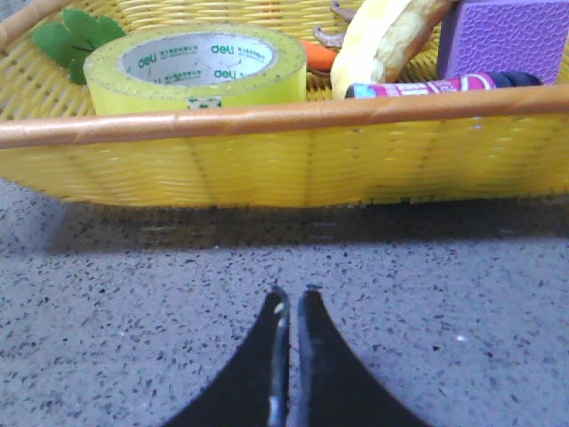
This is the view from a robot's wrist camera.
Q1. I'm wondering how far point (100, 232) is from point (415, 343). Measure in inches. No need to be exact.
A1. The estimated distance from point (100, 232) to point (415, 343) is 6 inches.

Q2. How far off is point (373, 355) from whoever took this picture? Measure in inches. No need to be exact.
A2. Point (373, 355) has a depth from the camera of 6 inches.

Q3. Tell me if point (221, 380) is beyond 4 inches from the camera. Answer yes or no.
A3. no

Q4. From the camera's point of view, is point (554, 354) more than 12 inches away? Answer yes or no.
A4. no

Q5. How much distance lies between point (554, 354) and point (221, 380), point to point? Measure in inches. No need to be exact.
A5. Measured in 3D, the distance from point (554, 354) to point (221, 380) is 5 inches.

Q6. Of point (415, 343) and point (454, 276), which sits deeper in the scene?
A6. Comparing point (415, 343) with point (454, 276), the object at greater depth is point (454, 276).

